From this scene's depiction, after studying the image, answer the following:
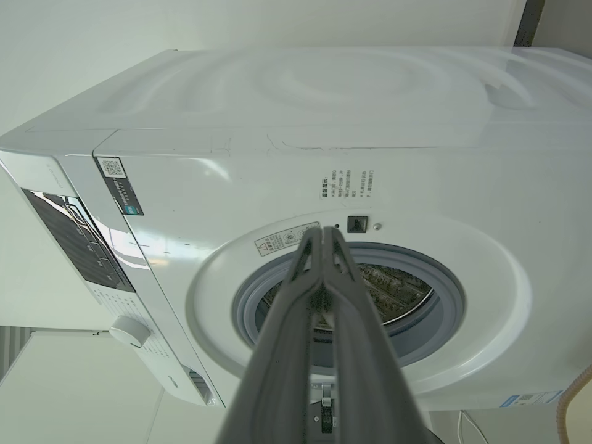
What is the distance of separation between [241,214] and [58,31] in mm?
820

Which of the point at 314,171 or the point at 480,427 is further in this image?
the point at 480,427

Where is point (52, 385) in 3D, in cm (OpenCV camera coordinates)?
(-100.1, 67.0, 127.1)

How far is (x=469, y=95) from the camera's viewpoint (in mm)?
363

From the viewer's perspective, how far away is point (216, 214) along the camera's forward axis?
0.31 meters

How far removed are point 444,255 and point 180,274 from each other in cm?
32.2

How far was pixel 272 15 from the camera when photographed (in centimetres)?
70.4

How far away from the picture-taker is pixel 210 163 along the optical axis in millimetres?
277

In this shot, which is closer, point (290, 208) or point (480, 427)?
point (290, 208)

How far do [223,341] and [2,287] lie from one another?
1359 millimetres

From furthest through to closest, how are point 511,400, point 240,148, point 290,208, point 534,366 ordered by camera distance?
point 511,400 → point 534,366 → point 290,208 → point 240,148

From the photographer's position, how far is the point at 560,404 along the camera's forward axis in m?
0.43

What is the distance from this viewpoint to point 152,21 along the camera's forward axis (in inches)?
28.41

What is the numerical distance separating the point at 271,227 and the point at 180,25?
658mm

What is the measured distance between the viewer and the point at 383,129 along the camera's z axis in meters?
0.29

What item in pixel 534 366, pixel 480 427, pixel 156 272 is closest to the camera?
pixel 156 272

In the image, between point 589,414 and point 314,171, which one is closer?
point 314,171

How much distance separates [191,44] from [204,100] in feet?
1.60

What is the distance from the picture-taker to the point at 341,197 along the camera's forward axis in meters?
0.29

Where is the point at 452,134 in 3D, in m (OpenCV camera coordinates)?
(0.146, -0.082, 0.271)

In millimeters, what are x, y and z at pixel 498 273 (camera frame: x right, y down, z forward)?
(262, 67, 372)

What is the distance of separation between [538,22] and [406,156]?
0.74 metres

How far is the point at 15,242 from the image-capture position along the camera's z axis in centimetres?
112.4
